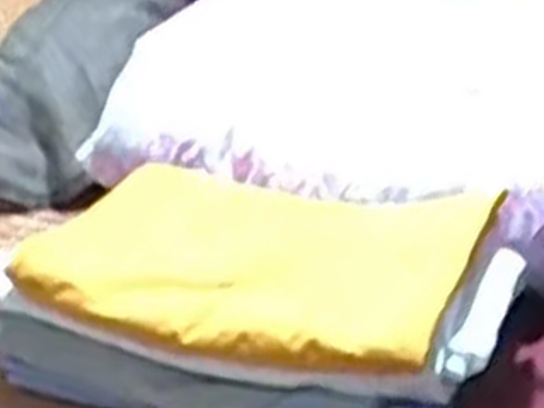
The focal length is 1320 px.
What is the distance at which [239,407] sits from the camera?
2.457 ft

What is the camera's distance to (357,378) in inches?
28.25

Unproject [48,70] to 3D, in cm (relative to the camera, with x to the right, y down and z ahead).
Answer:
(-18.4, -10.9, 111.5)

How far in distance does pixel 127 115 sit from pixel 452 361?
1.305ft

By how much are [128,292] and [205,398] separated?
0.078 meters

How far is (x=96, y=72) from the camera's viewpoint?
1.138m

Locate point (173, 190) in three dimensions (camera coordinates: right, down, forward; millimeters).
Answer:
(-68, -9, 916)

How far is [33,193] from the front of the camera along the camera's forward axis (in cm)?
107.1

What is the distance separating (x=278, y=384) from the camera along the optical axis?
2.426ft

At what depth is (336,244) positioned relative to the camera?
87.0cm

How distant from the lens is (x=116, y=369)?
781 millimetres

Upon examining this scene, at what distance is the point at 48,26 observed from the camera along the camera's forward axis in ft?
3.756

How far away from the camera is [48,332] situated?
0.796 meters

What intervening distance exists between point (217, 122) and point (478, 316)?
30.4 cm

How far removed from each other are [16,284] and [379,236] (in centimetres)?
23.2

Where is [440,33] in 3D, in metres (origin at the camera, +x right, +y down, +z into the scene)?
(0.141, -0.142, 1.106)
